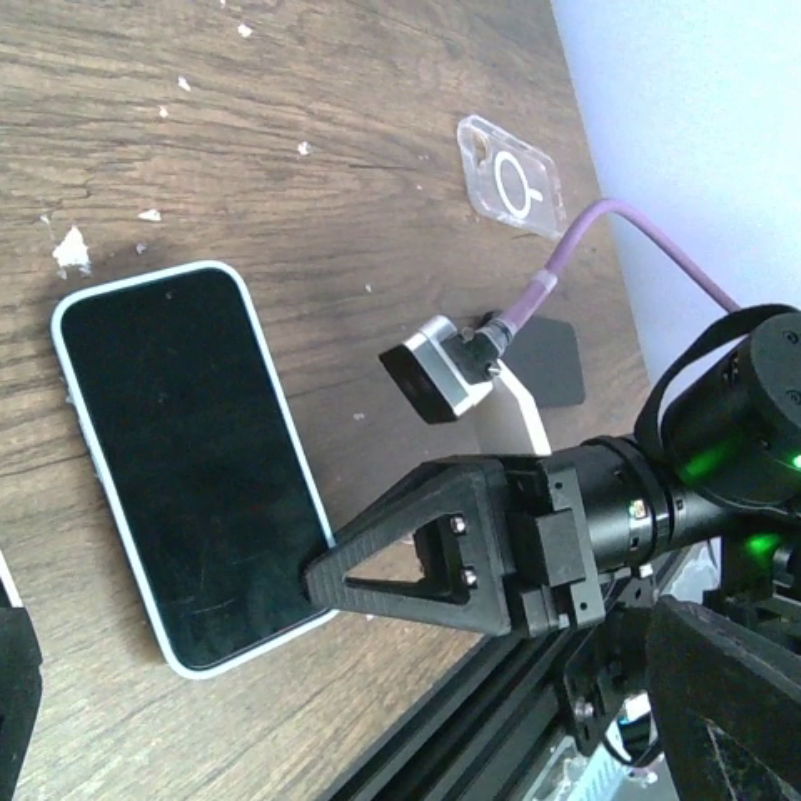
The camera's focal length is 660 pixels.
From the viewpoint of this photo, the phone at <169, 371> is 24.8 cm away.
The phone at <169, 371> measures 7.5 cm across.
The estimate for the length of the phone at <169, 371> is 15.1 cm.
